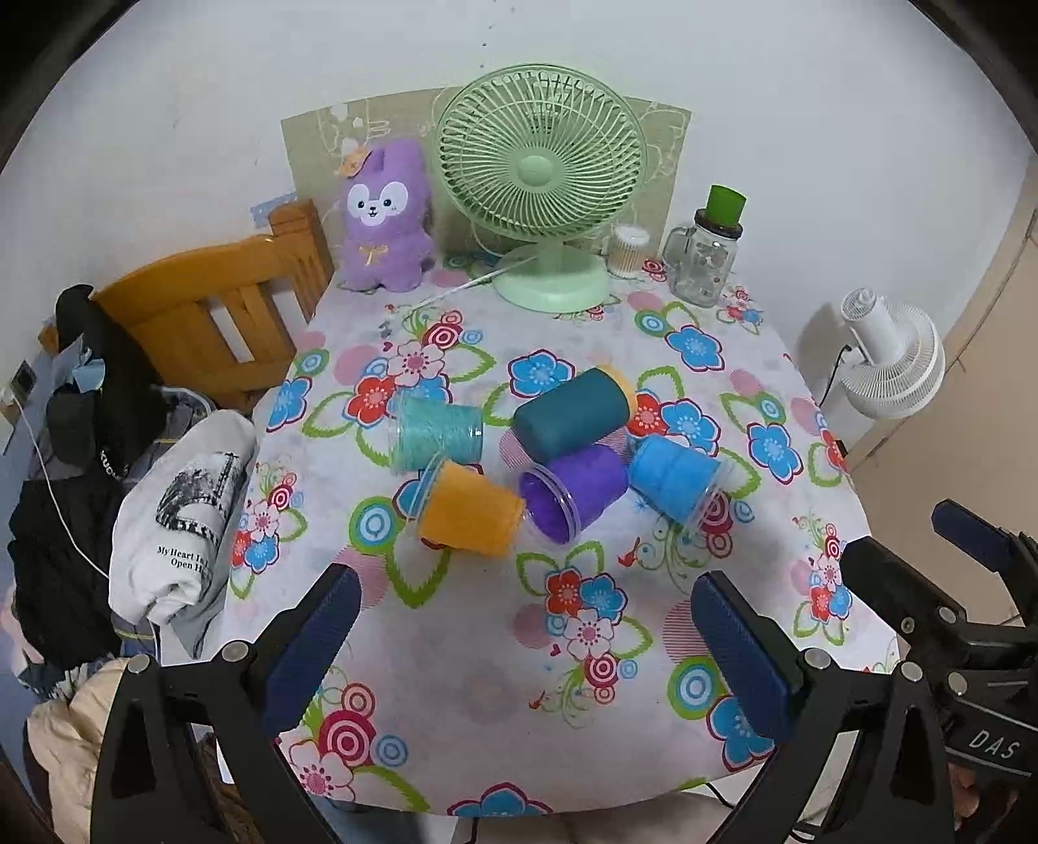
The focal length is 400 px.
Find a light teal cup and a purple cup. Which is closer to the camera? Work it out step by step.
Light teal cup: pixel (436, 432), depth: about 33.5 cm
Purple cup: pixel (575, 491), depth: about 29.6 cm
Compare the depths: 29.6 < 33.5
Answer: purple cup
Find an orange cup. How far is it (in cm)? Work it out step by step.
Location: (469, 510)
Endpoints: (428, 496), (515, 533)
Size in the image = sqrt((515 - 428)^2 + (533 - 496)^2) = 95 px
Actual size: about 7.1 cm
Depth = focal length * actual size / size in the image = 400 * 7.1 / 95 = 29.9 cm
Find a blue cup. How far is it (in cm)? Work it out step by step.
Location: (675, 478)
Endpoints: (654, 509), (686, 447)
Size in the image = sqrt((686 - 654)^2 + (509 - 447)^2) = 70 px
Actual size: about 6.1 cm
Depth = focal length * actual size / size in the image = 400 * 6.1 / 70 = 34.9 cm
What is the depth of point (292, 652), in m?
0.069
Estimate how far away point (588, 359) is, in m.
0.468
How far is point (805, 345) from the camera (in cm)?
79.5
